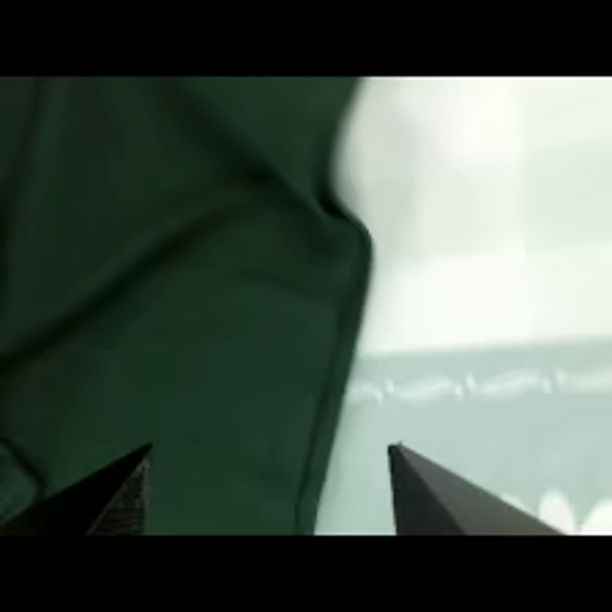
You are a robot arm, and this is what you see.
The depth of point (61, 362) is 37.7 cm.
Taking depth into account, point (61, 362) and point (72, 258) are 6.6 cm apart.
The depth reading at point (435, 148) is 27.3 cm.
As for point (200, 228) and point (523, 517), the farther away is point (200, 228).
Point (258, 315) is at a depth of 33.0 cm.
